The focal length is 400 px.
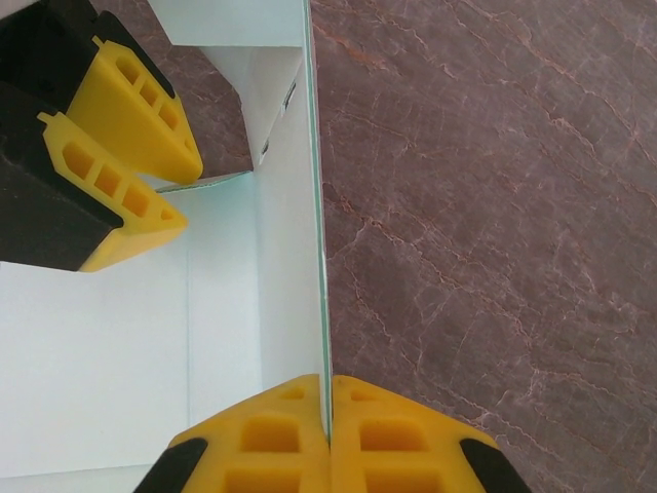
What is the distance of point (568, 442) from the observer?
253 mm

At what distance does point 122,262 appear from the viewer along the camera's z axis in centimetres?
20.6

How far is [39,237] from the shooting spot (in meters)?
0.132

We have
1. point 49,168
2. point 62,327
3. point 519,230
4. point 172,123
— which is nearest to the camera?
point 49,168

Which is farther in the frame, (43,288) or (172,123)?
(43,288)

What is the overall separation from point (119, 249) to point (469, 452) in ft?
0.429

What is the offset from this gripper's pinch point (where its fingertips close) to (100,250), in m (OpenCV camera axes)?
(-0.082, -0.033, 0.047)

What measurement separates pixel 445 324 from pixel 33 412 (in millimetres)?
225

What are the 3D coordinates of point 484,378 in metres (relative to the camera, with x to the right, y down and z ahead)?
(0.096, 0.085, 0.252)

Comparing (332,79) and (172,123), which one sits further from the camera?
(332,79)

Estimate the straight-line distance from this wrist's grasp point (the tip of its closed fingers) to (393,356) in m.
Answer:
0.160

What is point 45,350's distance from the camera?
0.194 metres

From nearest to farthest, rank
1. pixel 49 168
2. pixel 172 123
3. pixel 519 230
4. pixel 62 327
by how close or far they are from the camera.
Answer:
pixel 49 168 → pixel 172 123 → pixel 62 327 → pixel 519 230

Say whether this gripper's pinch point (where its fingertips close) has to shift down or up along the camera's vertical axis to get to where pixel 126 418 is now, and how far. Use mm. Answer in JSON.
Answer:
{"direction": "down", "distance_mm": 50}

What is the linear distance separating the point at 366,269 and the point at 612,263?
0.179 meters

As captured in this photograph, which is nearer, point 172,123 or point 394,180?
point 172,123

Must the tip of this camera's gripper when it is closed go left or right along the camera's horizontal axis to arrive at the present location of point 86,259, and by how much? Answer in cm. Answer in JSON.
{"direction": "left", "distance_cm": 8.9}

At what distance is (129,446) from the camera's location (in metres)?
0.191

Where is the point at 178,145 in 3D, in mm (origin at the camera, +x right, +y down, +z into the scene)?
(-67, -42, 173)

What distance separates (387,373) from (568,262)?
15.0cm

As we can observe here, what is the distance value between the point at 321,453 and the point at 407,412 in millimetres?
18

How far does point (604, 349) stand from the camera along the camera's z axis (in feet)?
0.883

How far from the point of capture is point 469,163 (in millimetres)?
278

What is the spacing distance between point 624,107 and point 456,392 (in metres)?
0.256

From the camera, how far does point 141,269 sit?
0.208 m

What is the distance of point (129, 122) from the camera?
16.4 cm

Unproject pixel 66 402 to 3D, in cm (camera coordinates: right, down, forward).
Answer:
(-12.8, 7.7, 19.1)
